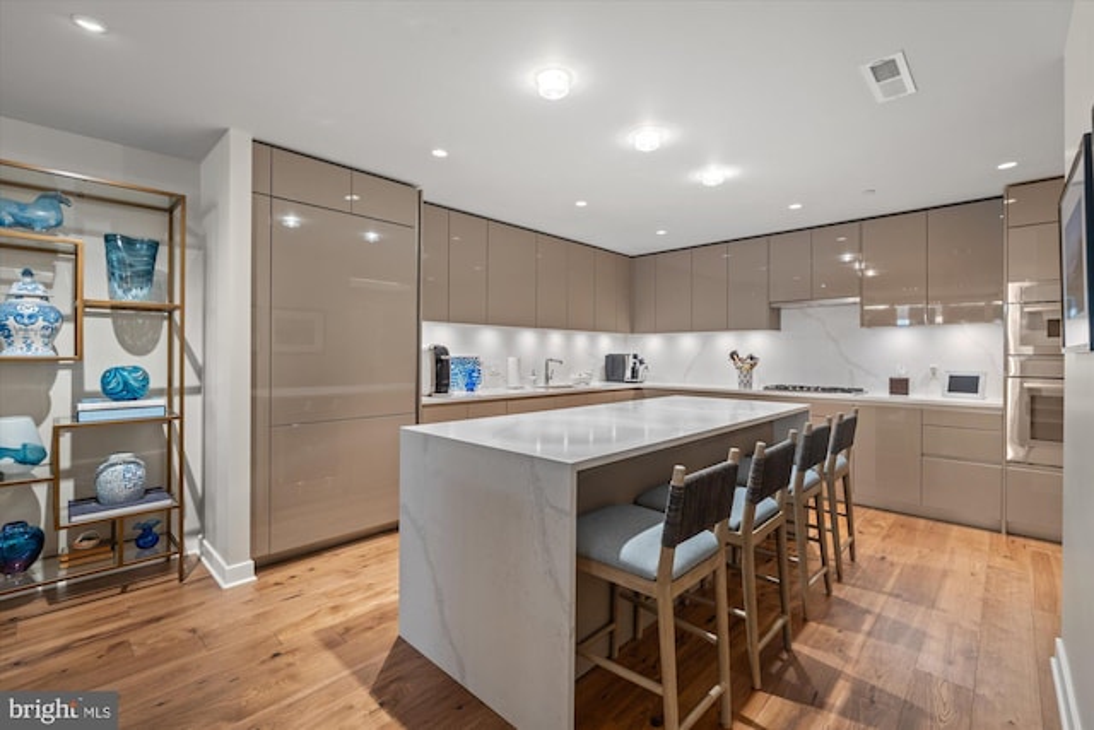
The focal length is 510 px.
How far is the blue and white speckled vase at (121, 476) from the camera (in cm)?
268.4
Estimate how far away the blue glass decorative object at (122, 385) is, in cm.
276.4
